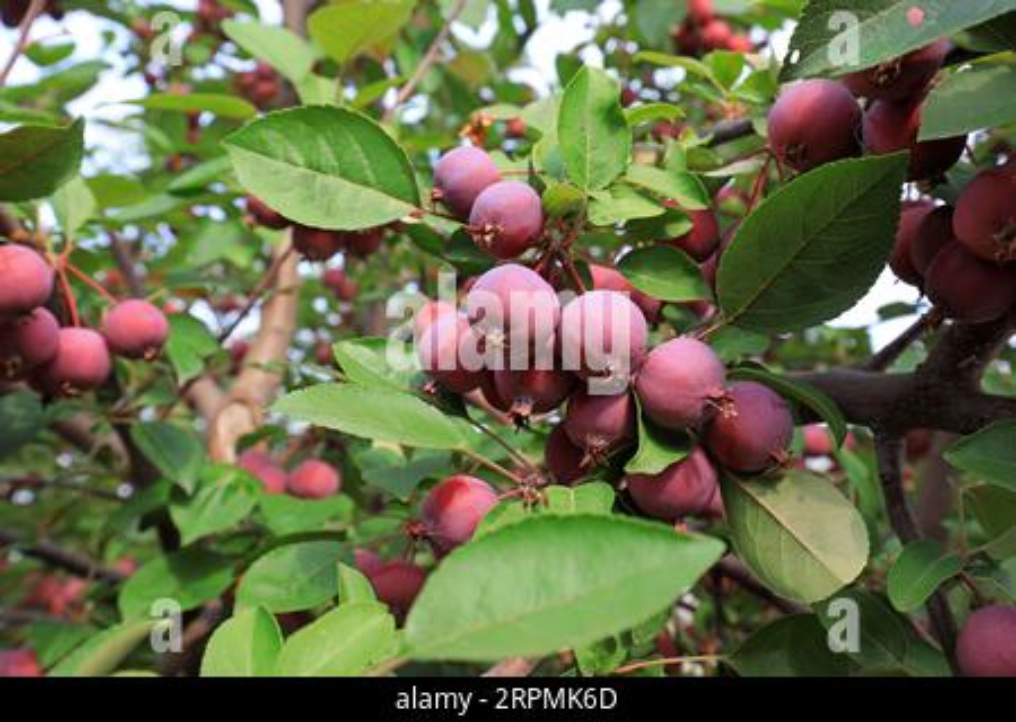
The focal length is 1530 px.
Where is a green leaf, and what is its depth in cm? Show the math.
Location: (552, 585)
Edges: (407, 621), (721, 544)
Span in pixels = sqrt((721 - 407)**2 + (621 - 544)**2) = 323 px
Physical span ~ 7.5 cm
Depth = focal length * physical span / span in pixels = 1530 * 7.5 / 323 = 35.5 cm
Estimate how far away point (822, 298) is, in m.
0.485
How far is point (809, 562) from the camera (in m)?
0.490
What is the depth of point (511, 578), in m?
0.360
